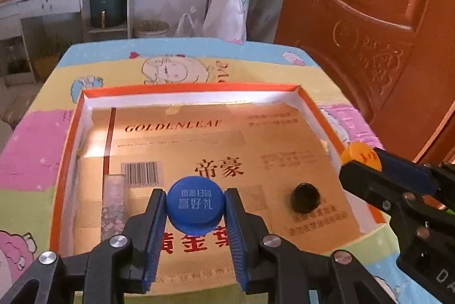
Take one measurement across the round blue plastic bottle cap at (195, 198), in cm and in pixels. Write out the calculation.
Actual size ≈ 3.0 cm
Endpoints: (195, 175), (195, 236)
Apparent size = 236 − 175 = 61 px
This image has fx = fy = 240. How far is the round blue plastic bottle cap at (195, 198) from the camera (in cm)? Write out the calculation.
Depth = focal length × actual size / apparent size = 240 × 3.0 / 61 = 11.8 cm
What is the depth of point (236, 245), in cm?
8.3
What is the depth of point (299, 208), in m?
0.21
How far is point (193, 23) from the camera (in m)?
1.26
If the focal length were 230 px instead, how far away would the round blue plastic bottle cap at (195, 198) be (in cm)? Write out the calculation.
Depth = focal length × actual size / apparent size = 230 × 3.0 / 61 = 11.3 cm
